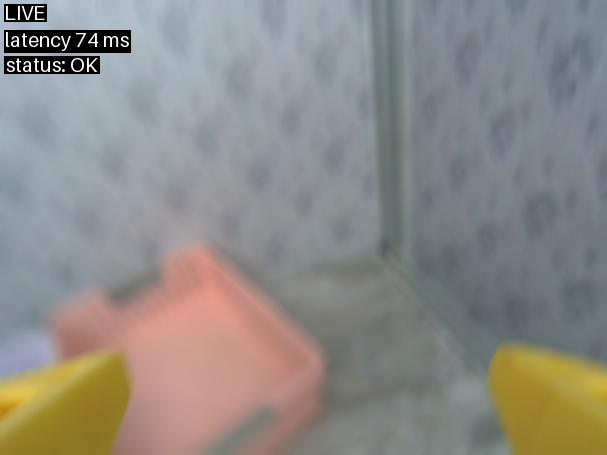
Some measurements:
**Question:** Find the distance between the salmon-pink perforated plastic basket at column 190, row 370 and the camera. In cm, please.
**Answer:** approximately 44.8 centimetres

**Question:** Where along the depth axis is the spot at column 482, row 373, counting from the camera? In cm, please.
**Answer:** approximately 39.4 centimetres

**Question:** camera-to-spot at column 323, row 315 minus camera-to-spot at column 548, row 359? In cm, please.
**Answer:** approximately 41.9 centimetres

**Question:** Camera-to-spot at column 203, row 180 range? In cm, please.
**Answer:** approximately 50.5 centimetres

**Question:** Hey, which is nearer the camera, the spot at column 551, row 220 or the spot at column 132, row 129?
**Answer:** the spot at column 551, row 220

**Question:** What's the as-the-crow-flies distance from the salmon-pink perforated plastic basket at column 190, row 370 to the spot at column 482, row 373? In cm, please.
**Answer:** approximately 33.5 centimetres

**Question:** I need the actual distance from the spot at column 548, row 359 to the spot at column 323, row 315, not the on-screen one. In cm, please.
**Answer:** approximately 42.9 centimetres

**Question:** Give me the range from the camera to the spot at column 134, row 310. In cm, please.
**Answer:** approximately 51.1 centimetres

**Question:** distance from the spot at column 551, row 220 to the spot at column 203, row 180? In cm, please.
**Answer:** approximately 40.6 centimetres

